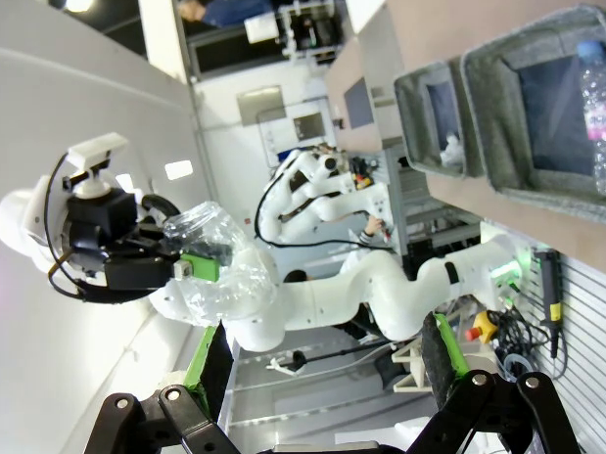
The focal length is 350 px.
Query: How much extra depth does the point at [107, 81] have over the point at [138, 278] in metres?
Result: 2.62 m
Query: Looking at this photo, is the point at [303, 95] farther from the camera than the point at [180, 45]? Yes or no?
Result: yes
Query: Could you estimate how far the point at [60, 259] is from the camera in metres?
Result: 0.32 m
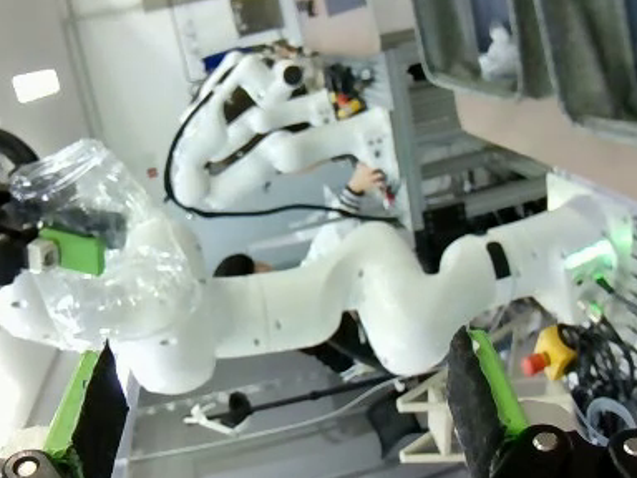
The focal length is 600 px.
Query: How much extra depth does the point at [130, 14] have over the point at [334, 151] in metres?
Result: 3.44 m
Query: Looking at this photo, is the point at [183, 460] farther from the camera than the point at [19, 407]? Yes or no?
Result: yes
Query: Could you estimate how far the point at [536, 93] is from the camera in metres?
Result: 0.60 m
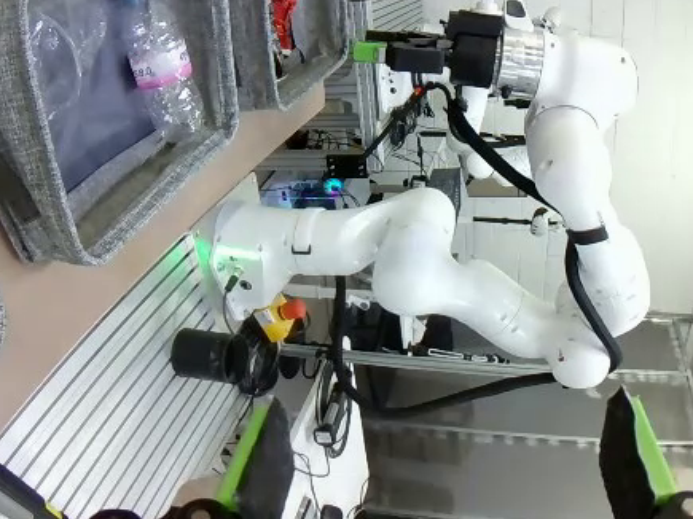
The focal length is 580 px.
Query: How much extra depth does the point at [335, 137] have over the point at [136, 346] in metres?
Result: 1.51 m
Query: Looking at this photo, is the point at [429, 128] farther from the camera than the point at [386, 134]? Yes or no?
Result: yes
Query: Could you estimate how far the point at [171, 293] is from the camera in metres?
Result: 0.88 m
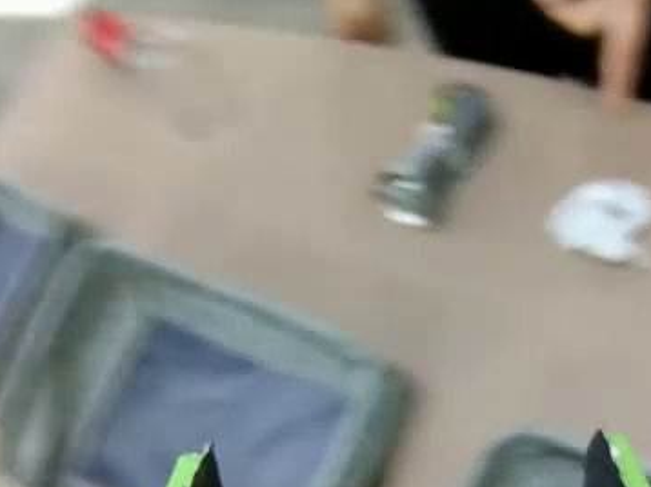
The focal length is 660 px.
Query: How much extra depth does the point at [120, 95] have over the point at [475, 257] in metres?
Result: 0.27 m
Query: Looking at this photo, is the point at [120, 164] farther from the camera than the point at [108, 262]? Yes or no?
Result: yes
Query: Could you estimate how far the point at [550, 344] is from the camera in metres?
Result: 0.44 m
